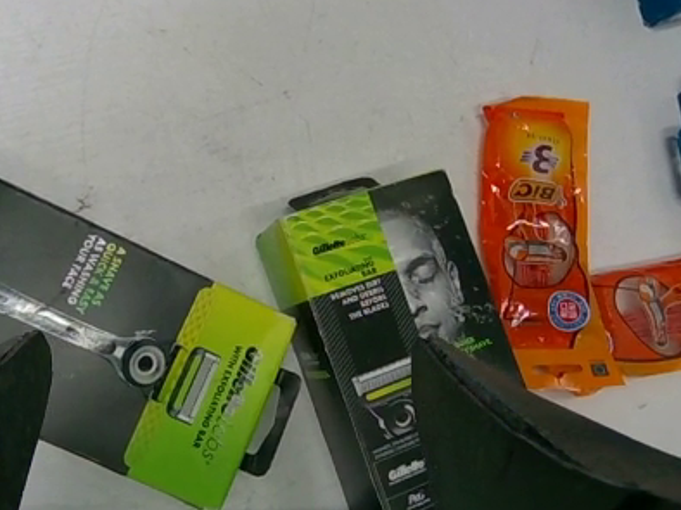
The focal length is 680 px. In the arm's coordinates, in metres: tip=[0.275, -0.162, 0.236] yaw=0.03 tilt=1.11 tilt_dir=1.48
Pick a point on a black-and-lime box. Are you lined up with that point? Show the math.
Black-and-lime box: pixel (168, 374)
Where the gripper would land, going straight down: (161, 382)
Gap right in the image ≈ 0.003 m
Gap up in the image ≈ 0.004 m
Image right, in the arm's axes = (cos(yaw), sin(yaw)) = (cos(0.03), sin(0.03)) = (1.000, 0.030)
Image up, in the arm's axes = (-sin(yaw), cos(yaw)) = (-0.030, 1.000)
Move = gap right * image right + gap up * image up = 0.003 * (1.000, 0.030) + 0.004 * (-0.030, 1.000) = (0.003, 0.004) m
Target = tip + move = (0.275, -0.162) + (0.003, 0.004) = (0.278, -0.158) m
Distance to move = sqrt(0.003^2 + 0.004^2) = 0.005 m
Lined up (within 0.02 m)? 0.005 < 0.02, so yes
